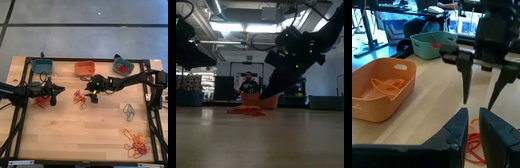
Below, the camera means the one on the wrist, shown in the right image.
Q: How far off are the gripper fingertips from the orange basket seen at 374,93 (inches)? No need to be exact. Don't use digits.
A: twelve inches
